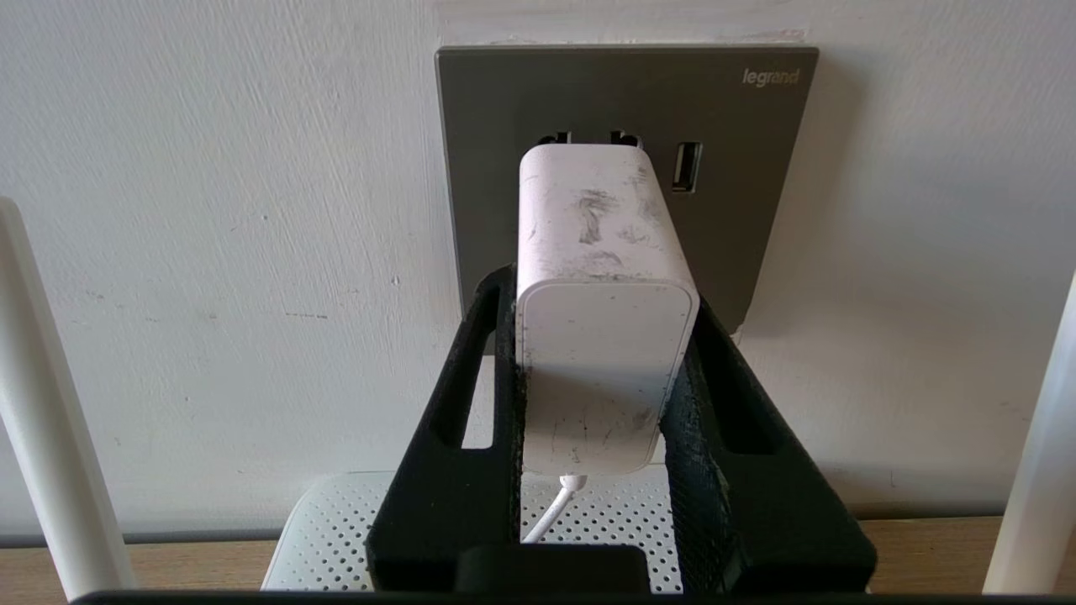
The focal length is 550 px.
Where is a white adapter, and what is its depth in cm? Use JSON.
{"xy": [607, 295], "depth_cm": 8.7}
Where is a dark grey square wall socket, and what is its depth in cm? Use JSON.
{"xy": [704, 103], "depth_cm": 12.9}
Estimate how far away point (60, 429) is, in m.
0.118
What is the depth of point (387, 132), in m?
0.142
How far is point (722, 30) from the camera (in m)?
0.131
